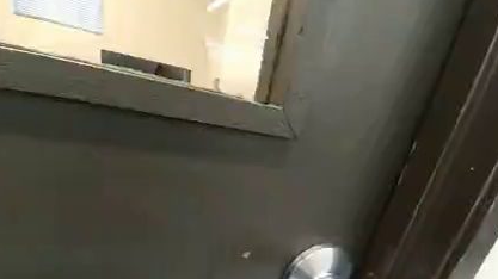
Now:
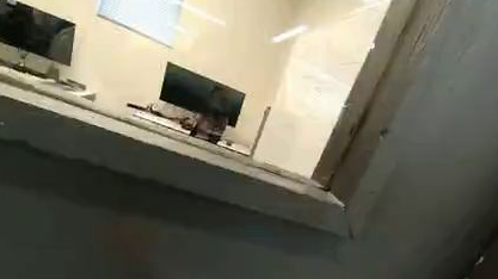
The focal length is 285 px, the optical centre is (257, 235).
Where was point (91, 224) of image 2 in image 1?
[61, 159]
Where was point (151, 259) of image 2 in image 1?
[124, 186]
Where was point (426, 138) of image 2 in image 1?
[342, 36]
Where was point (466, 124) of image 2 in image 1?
[374, 18]
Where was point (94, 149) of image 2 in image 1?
[48, 80]
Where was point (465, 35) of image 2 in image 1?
out of view
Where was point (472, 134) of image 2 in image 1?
[381, 27]
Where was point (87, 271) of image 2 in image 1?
[69, 206]
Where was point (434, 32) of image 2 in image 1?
out of view
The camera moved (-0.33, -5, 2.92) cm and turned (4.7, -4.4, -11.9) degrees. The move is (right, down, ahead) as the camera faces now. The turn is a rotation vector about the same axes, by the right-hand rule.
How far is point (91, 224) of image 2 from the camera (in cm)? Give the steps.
Same point in image 1: (61, 159)
Lens distortion: small
Without the rotation = (61, 159) rotated by (-4.7, 4.4, 11.9) degrees = (111, 152)
Disparity in y = 152 − 224 = -72 px
Pixels from centre = 152 − 235 = -83 px
Depth = (focal length × move down − pixels from centre × move ahead) ÷ disparity = (285 × (-5) − (-83) × 2.92) ÷ (-72) = (-1425 − (-242.36)) ÷ (-72) = -1182.64 ÷ (-72) = 16.4 cm
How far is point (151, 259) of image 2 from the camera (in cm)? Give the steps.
Same point in image 1: (124, 186)
Lens distortion: small
Without the rotation = (124, 186) rotated by (-4.7, 4.4, 11.9) degrees = (161, 188)
Disparity in y = 188 − 259 = -71 px
Pixels from centre = 188 − 235 = -47 px
Depth = (focal length × move down − pixels from centre × move ahead) ÷ disparity = (285 × (-5) − (-47) × 2.92) ÷ (-71) = (-1425 − (-137.24)) ÷ (-71) = -1287.76 ÷ (-71) = 18.1 cm
